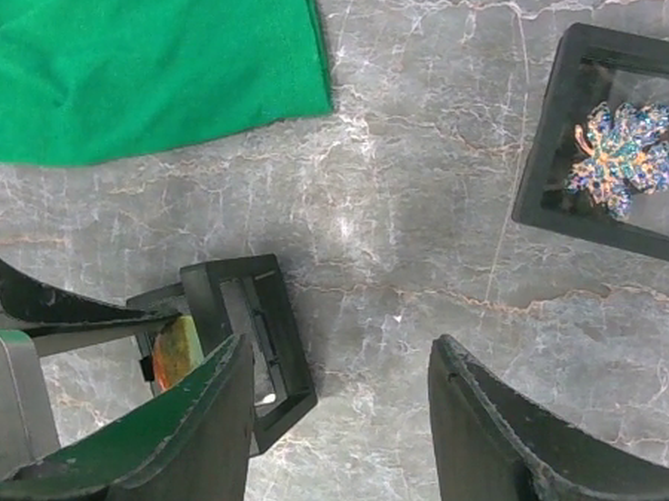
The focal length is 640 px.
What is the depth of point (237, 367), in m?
0.120
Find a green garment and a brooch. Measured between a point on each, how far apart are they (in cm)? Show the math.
Green garment: pixel (55, 40), depth ≈ 30.5 cm
Brooch: pixel (632, 164), depth ≈ 22.2 cm
Gap across the image ≈ 24.9 cm
Depth gap = 30.5 - 22.2 = 8.3 cm
Distance = sqrt(gap across the image^2 + depth gap^2) = sqrt(24.9^2 + 8.3^2) = 26.2 cm
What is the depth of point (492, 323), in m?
0.259
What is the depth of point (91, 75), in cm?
29.9
